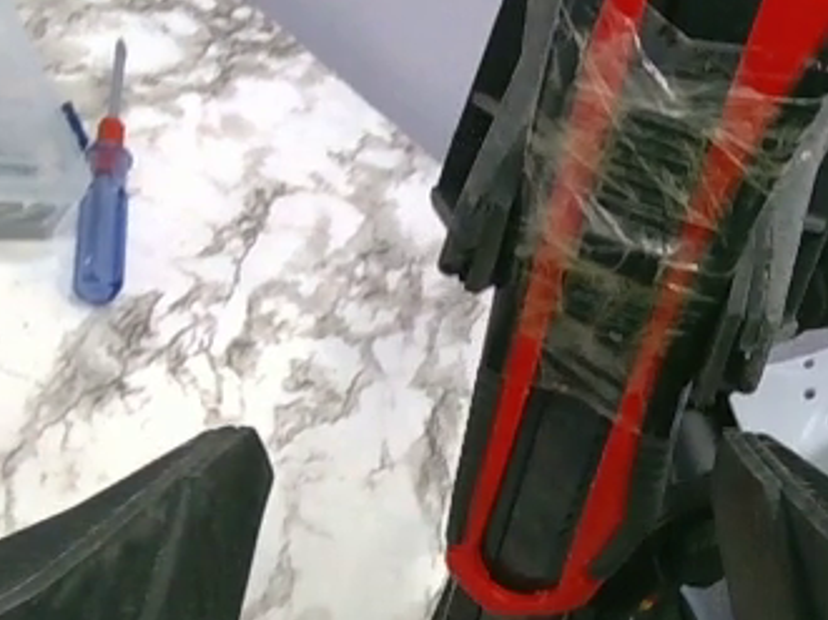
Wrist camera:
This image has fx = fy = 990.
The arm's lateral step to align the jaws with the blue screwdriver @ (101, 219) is 20.5 centimetres left.
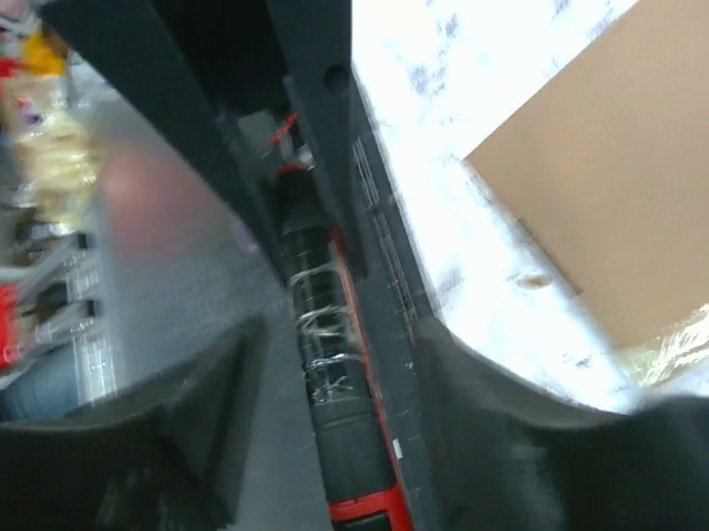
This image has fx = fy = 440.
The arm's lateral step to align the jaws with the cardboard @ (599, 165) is 15.1 centimetres right.
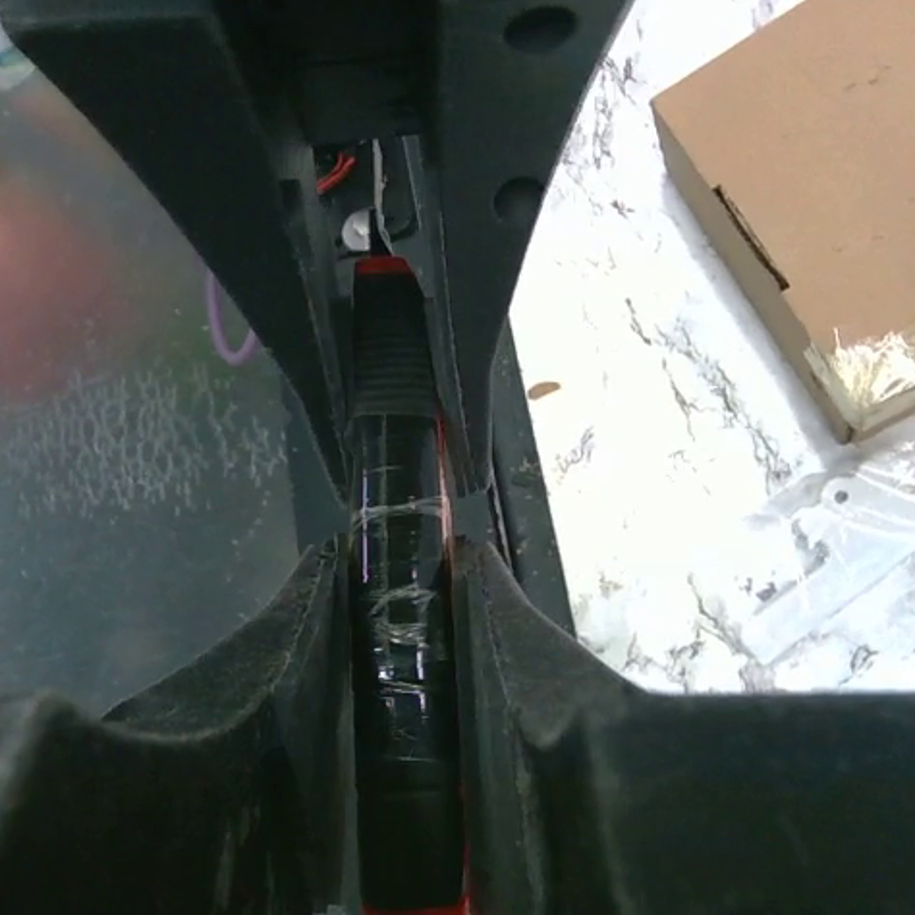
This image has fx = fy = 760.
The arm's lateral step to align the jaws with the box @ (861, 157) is 18.1 centimetres right.
